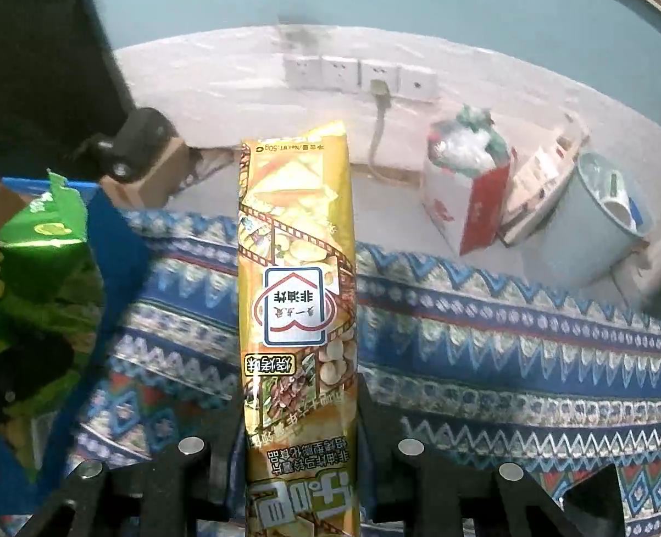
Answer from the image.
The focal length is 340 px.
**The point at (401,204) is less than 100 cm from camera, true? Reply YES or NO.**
YES

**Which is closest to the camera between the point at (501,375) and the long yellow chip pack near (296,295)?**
The long yellow chip pack near (296,295)

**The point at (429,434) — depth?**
About 24.4 cm

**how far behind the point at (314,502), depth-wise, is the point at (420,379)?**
About 18.9 cm

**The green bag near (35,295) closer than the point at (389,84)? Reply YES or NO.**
YES

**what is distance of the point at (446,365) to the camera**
About 27.0 cm

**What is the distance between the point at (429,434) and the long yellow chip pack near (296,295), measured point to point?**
About 21.4 cm

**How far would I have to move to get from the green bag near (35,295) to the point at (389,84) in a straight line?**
About 76.9 cm

